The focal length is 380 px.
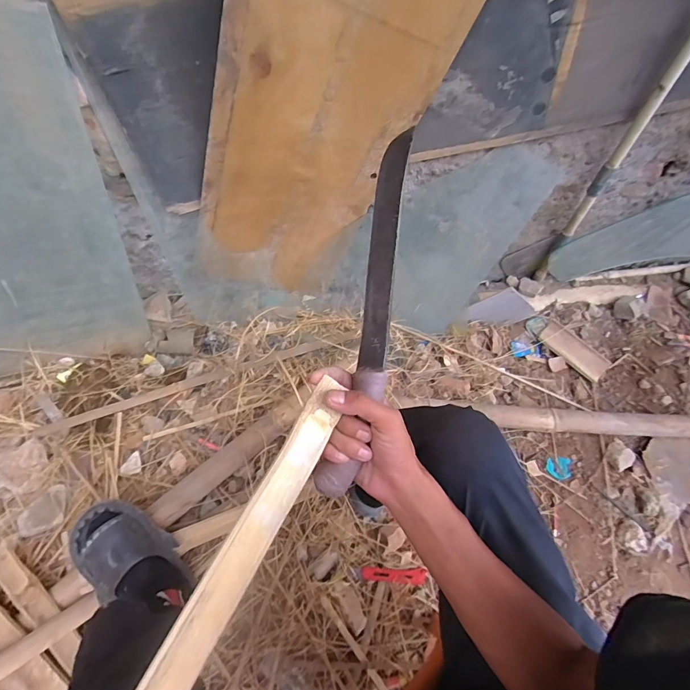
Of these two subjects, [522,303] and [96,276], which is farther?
[522,303]

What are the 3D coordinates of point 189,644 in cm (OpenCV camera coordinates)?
(-11.4, 21.9, 28.3)

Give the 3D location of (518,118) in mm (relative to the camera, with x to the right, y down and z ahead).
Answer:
(365, -475, 792)

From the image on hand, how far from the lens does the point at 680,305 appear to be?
3.849 feet

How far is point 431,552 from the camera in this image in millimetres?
371

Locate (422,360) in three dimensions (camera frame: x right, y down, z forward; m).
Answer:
(0.223, 0.044, 1.091)

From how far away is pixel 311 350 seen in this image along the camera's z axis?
3.474 feet

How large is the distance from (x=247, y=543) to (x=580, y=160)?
40.93 inches

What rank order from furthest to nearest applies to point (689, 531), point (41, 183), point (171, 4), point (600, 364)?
1. point (600, 364)
2. point (689, 531)
3. point (41, 183)
4. point (171, 4)

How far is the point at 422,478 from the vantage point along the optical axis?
1.192 ft

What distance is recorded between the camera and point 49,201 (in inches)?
31.23

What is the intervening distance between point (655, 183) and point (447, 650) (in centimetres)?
116.3

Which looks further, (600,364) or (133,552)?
(600,364)

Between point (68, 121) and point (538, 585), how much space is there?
1.039 meters

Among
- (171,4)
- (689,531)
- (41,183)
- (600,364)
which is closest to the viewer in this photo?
(171,4)

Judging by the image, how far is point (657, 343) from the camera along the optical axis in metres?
1.141

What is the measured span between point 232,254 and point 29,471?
68.4 cm

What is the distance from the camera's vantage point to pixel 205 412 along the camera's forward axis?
38.63 inches

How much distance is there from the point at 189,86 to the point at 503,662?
0.982 meters

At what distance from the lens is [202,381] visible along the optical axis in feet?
3.319

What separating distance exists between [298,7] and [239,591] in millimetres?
776

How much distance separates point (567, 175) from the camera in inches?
35.75

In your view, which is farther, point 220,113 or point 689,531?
point 689,531
